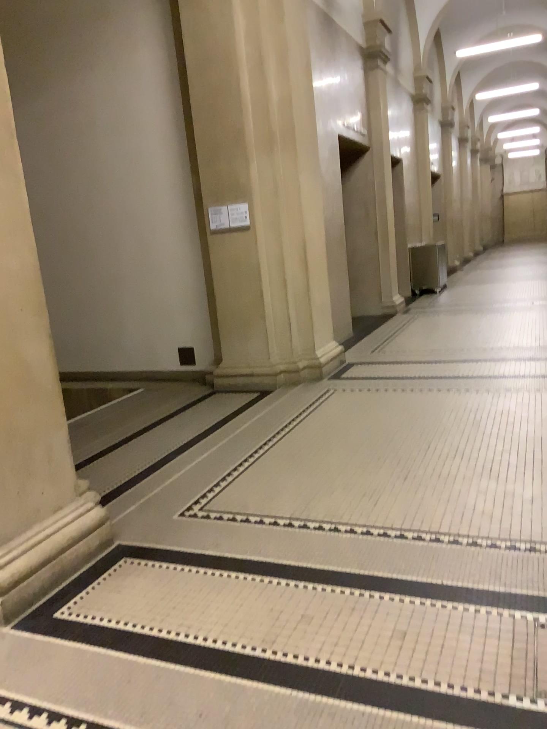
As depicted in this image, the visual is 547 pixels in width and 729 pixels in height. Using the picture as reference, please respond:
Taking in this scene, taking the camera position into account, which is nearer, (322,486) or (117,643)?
(117,643)

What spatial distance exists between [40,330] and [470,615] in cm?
216

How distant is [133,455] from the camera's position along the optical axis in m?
4.35

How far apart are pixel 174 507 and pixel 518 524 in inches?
71.1

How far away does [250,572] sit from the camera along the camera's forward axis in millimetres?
2682

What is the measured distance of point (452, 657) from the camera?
2.01m

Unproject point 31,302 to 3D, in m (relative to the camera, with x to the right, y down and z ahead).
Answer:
(-1.09, -0.25, 2.73)

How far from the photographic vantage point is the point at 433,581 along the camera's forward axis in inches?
97.4

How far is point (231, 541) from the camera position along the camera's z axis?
297 cm

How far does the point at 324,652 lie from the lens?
2.10 m

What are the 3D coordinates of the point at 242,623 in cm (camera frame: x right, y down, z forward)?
(-11, 101, 229)

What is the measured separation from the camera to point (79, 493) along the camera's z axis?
3.05 m

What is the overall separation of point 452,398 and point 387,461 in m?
1.43

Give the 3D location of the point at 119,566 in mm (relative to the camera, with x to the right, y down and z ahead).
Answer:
(-719, 991, 2859)

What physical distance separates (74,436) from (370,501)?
266 cm

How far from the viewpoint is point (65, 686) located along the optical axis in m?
2.05

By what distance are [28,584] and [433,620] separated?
1.66 m

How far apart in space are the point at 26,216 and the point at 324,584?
2.07 m

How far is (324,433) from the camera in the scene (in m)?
4.41
